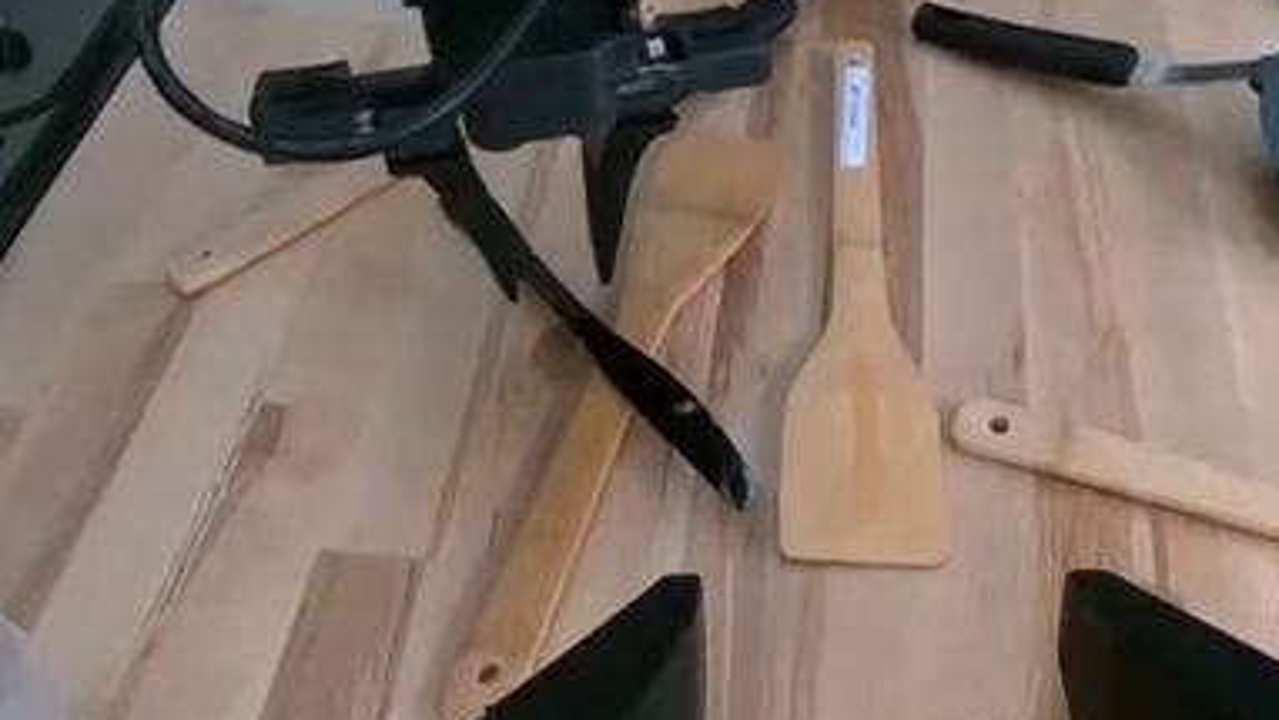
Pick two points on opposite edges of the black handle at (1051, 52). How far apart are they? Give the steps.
Real size ~ 11.9 cm
Edges: (912, 23), (1134, 70)
Apparent size = sqrt((1134 - 912)**2 + (70 - 23)**2) = 227 px
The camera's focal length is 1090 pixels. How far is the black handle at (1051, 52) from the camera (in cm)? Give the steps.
Distance from the camera = focal length * real size / apparent size = 1090 * 11.9 / 227 = 57.1 cm
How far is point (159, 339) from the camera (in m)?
0.451
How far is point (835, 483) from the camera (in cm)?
42.0
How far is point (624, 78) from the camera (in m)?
0.378
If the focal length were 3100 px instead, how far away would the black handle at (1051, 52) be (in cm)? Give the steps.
Distance from the camera = focal length * real size / apparent size = 3100 * 11.9 / 227 = 162.5 cm
